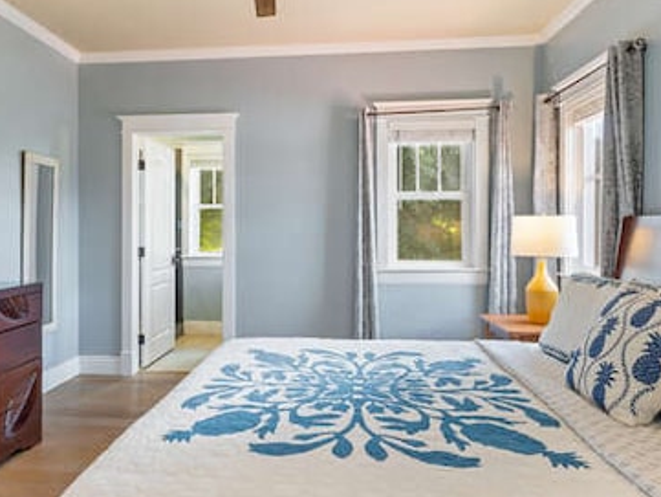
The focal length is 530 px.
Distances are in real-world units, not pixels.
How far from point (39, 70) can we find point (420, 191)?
3020mm

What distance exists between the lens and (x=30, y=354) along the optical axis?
2812mm

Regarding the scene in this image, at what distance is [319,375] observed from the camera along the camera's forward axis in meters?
2.01

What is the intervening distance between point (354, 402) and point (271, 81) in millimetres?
3144

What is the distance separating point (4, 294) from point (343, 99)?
2.77 meters

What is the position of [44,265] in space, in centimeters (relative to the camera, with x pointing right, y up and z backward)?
(-214, -12, -378)

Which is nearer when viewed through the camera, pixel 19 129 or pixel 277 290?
pixel 19 129

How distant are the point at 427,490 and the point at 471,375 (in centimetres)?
98

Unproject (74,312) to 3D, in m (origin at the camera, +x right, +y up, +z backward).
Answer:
(-2.14, -0.53, -4.24)

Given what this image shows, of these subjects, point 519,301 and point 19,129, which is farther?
point 519,301

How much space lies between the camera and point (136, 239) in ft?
14.2

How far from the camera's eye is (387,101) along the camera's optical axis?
418 cm

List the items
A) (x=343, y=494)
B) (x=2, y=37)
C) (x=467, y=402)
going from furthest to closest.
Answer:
(x=2, y=37) → (x=467, y=402) → (x=343, y=494)

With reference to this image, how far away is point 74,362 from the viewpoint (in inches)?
167

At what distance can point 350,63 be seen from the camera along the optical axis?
417 cm

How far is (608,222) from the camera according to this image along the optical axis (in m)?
2.97

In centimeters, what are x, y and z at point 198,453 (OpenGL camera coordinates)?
(-33, -50, -127)

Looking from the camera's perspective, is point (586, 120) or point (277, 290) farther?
point (277, 290)

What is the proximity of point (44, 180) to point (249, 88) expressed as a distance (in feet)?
5.65

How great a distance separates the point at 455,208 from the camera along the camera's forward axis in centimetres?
431

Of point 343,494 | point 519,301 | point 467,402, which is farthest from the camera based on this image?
point 519,301

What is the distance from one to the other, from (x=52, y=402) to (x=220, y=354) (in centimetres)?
210

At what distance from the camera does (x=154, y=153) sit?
4.67 meters
